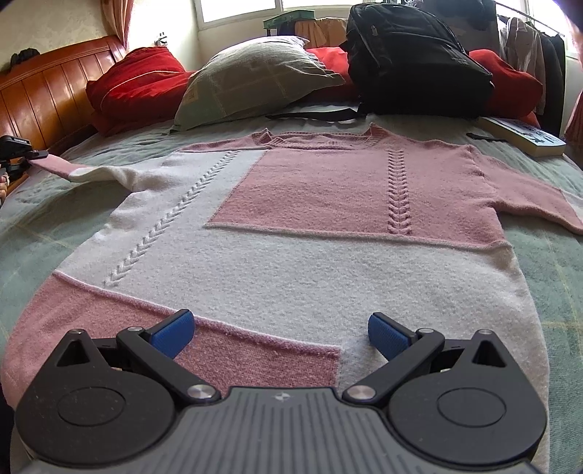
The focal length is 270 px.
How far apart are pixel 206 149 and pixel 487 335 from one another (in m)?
0.469

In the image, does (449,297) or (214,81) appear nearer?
(449,297)

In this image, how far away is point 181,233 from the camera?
9.76 inches

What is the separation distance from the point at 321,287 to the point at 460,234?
135 millimetres

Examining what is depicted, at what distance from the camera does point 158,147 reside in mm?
533

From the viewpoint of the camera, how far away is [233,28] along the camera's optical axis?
1.856 m

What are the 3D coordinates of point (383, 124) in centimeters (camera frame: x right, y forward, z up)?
(20.1, 47.0, 24.9)

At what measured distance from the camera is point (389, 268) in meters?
0.186

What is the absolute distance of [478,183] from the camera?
247mm

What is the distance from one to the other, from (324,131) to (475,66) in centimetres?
40.7

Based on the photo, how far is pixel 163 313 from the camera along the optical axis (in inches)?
6.84

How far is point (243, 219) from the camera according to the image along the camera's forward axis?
0.251 metres

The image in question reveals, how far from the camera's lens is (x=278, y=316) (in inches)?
6.58

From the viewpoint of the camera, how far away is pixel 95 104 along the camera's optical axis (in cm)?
79.6

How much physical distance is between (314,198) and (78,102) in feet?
4.637

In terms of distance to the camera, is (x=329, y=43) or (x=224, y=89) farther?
(x=329, y=43)

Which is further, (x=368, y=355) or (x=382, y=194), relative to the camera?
(x=382, y=194)

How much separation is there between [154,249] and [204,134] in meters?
0.417

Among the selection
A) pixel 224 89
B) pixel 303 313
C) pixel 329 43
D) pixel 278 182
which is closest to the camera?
pixel 303 313

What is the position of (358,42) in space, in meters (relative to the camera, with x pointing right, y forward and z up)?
(0.179, 0.477, 0.487)

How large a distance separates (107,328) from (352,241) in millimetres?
202

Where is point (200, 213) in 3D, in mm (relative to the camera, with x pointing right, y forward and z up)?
(-84, 271, 39)

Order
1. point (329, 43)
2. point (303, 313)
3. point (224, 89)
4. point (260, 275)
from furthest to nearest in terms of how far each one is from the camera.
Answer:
point (329, 43) > point (224, 89) > point (260, 275) > point (303, 313)
